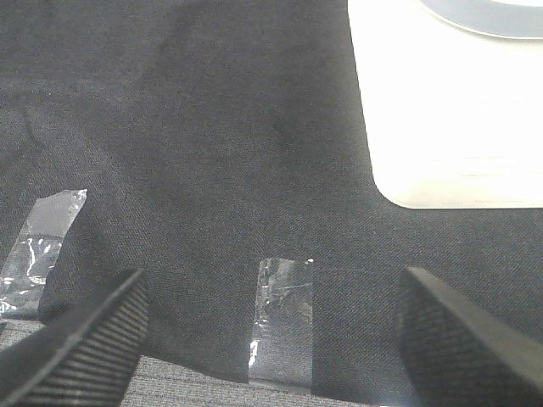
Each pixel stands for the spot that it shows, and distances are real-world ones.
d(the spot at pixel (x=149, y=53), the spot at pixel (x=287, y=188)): 238 millimetres
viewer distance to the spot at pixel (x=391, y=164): 337 millimetres
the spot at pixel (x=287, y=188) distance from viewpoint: 382 millimetres
